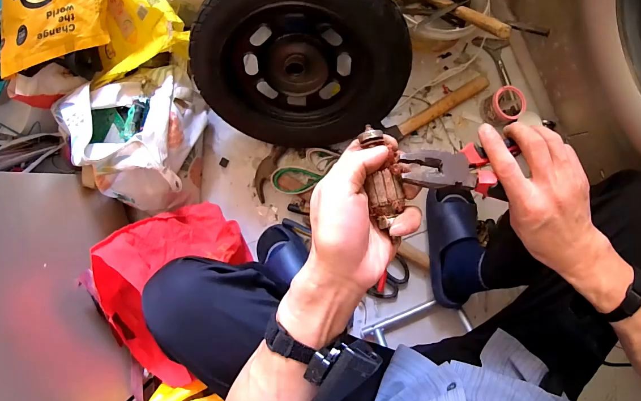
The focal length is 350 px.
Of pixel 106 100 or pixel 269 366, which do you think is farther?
pixel 106 100

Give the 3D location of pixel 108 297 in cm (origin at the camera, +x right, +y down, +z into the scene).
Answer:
(-34.6, 15.4, 47.1)

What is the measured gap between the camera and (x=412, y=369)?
373mm

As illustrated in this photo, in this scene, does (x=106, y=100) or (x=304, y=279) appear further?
(x=106, y=100)

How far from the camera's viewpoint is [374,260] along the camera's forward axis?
278 mm

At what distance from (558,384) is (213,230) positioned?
674mm

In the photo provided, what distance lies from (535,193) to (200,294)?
0.325m

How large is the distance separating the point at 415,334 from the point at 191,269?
1.974ft

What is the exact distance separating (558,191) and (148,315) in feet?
1.377

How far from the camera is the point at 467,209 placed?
666mm

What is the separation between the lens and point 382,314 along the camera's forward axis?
0.766 meters

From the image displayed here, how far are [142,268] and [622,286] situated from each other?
0.601 metres

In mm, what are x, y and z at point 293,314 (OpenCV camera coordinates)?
(-24, 96, 283)

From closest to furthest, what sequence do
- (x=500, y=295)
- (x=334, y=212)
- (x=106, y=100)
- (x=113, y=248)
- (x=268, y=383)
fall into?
(x=334, y=212)
(x=268, y=383)
(x=113, y=248)
(x=106, y=100)
(x=500, y=295)

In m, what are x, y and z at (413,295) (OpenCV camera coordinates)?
(0.207, 0.217, 0.754)

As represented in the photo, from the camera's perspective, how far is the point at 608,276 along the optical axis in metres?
0.245

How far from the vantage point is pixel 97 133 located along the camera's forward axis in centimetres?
72.0

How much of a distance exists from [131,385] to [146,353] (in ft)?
0.288

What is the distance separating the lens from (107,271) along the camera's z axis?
0.465 meters

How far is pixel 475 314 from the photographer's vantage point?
743mm

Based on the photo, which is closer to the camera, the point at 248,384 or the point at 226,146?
the point at 248,384

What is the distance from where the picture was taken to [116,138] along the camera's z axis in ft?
2.186

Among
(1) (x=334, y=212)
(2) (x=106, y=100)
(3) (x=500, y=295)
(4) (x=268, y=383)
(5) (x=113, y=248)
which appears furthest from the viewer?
(3) (x=500, y=295)
